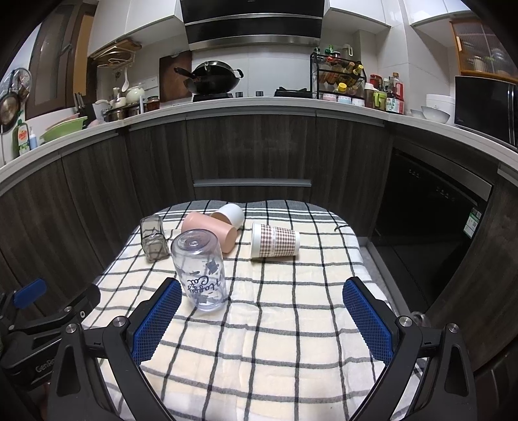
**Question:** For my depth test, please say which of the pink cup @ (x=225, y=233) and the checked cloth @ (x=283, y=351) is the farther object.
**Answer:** pink cup

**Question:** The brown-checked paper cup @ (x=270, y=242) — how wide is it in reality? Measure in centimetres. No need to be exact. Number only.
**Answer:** 6

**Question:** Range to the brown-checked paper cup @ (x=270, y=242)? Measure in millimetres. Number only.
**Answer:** 374

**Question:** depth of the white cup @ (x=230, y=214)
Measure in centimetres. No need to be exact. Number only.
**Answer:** 45

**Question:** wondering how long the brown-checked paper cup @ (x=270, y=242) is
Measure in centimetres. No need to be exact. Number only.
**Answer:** 9

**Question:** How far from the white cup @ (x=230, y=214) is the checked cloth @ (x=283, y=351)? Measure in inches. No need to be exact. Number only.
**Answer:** 12

